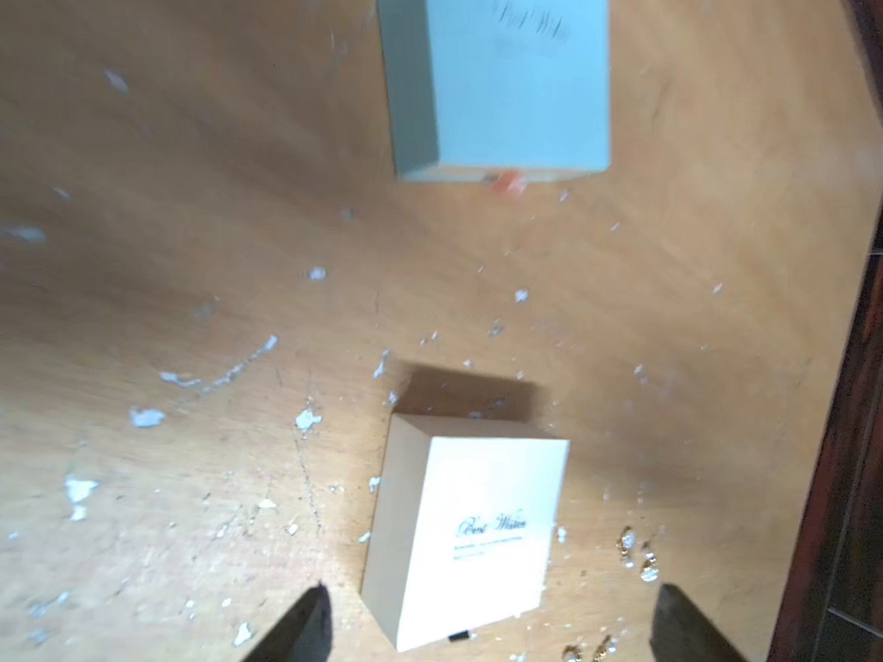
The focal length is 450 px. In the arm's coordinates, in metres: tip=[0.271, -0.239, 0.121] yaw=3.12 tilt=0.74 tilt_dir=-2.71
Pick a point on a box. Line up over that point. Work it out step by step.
Box: pixel (469, 491)
Spot straight below the gripper: (302, 449)
Gap right in the image ~ 0.055 m
Gap up in the image ~ -0.020 m
Image right, in the arm's axes = (cos(yaw), sin(yaw)) = (cos(3.12), sin(3.12)) = (-1.000, 0.022)
Image up, in the arm's axes = (-sin(yaw), cos(yaw)) = (-0.022, -1.000)
Move = gap right * image right + gap up * image up = 0.055 * (-1.000, 0.022) + (-0.020) * (-0.022, -1.000) = (-0.055, 0.021) m
New position = tip + move = (0.271, -0.239) + (-0.055, 0.021) = (0.216, -0.218) m
Distance to move = sqrt((-0.055)**2 + 0.021**2) = 0.059 m
Lined up already (within 0.02 m)? 0.059 >= 0.02, so no
